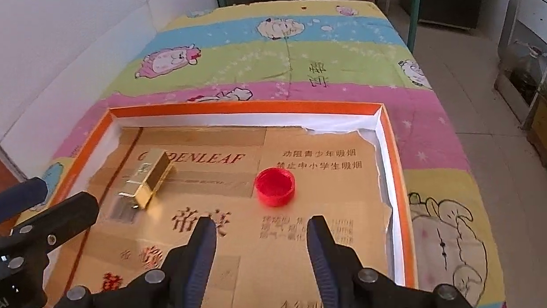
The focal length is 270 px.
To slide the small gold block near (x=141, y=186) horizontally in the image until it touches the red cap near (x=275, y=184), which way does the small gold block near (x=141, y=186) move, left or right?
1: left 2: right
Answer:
2
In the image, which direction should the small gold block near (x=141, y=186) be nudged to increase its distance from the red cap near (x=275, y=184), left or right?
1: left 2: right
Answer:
1
